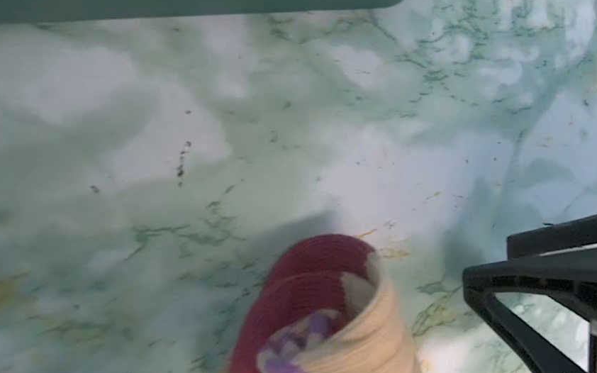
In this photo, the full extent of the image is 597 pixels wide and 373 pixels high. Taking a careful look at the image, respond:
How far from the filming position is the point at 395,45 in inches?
8.52

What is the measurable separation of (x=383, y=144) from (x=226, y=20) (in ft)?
0.237

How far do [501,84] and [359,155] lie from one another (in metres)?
0.092

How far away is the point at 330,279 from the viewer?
0.567ft

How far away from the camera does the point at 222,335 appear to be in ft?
0.572

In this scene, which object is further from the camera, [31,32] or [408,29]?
[408,29]

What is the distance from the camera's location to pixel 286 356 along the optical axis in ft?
0.465

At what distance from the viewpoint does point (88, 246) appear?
0.556 ft

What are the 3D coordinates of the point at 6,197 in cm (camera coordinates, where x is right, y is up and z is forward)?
(-7.7, -0.4, 16.7)

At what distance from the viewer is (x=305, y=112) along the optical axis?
198 mm

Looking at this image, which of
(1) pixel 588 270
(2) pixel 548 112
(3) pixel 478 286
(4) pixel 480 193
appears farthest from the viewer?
(2) pixel 548 112

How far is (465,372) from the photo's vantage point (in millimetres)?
195

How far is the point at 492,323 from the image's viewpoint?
0.559ft

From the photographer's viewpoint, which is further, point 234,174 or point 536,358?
point 234,174

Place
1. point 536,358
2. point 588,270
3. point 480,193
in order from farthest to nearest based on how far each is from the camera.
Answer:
point 480,193 → point 536,358 → point 588,270

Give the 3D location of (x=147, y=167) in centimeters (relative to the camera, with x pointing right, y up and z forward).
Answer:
(-4.5, 0.5, 17.8)

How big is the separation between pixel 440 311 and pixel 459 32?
0.421 ft

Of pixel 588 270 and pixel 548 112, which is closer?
pixel 588 270

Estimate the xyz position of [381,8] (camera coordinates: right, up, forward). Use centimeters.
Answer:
(3.9, 7.5, 21.7)

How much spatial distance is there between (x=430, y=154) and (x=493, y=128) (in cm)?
4.2

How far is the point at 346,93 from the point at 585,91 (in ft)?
0.507

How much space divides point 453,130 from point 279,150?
0.083 metres

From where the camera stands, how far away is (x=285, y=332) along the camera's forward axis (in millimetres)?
160
